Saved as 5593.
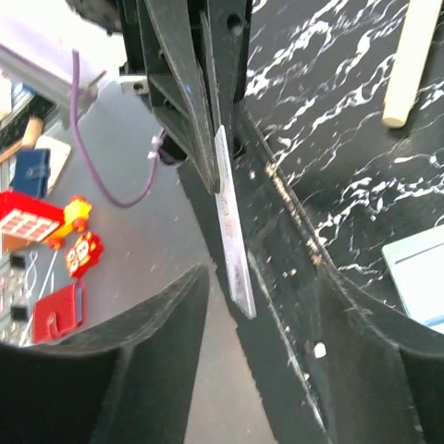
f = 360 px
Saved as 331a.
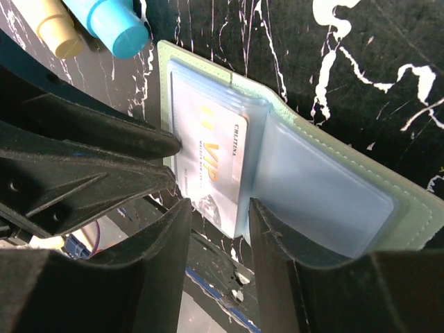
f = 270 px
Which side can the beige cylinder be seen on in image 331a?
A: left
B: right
A: left
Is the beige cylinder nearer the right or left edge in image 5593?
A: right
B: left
A: right
